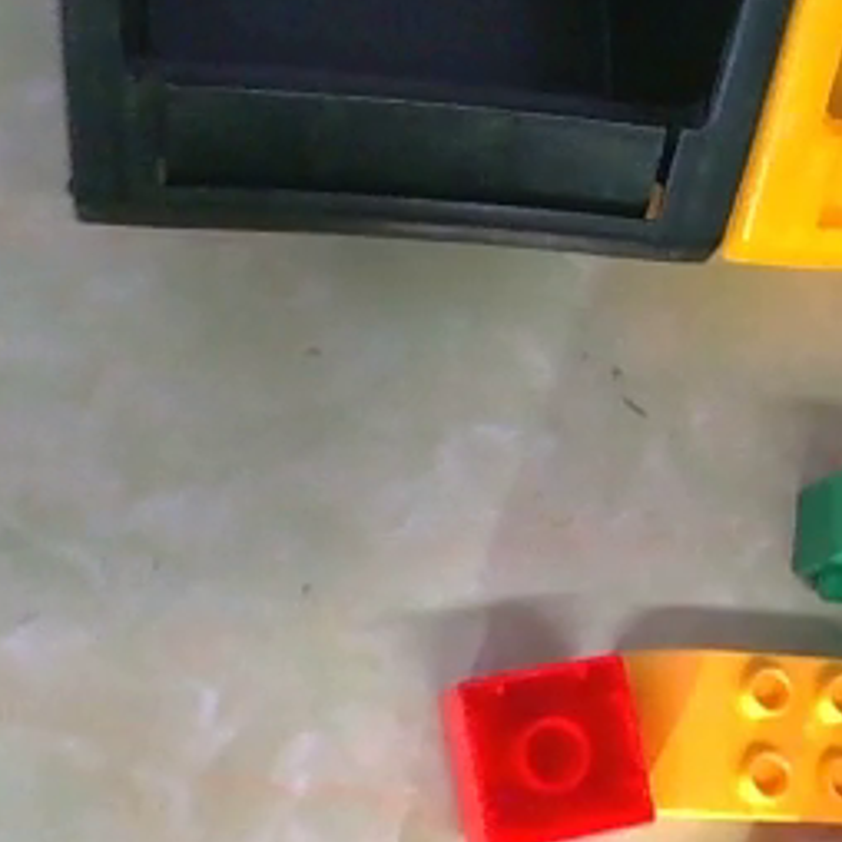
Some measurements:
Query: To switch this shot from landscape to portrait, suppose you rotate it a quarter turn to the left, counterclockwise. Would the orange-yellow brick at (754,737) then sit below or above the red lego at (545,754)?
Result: above
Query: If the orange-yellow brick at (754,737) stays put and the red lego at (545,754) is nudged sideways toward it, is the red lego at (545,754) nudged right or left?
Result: right
